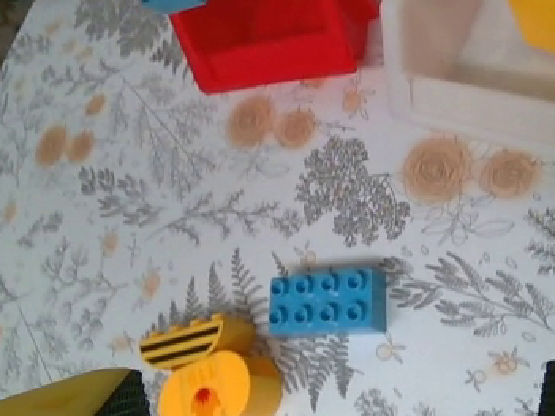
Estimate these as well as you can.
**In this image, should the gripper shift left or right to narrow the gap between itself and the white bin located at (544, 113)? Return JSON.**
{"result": "right"}

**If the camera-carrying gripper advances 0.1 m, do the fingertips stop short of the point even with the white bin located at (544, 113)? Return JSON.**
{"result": true}

